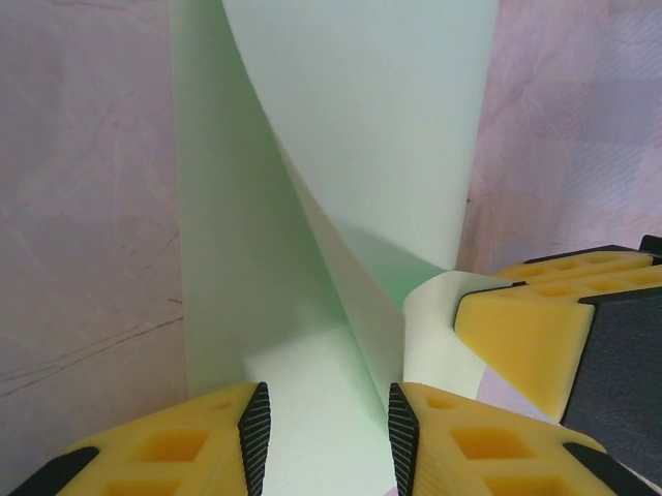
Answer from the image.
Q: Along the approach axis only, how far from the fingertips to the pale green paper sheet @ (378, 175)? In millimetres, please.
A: About 34 millimetres along the axis.
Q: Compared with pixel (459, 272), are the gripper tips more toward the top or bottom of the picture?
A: The gripper tips are nearer the bottom of the picture than pixel (459, 272).
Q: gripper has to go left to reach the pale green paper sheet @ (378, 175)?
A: no
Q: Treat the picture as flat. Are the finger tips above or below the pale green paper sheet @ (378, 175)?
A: In the picture, the finger tips are below the pale green paper sheet @ (378, 175).
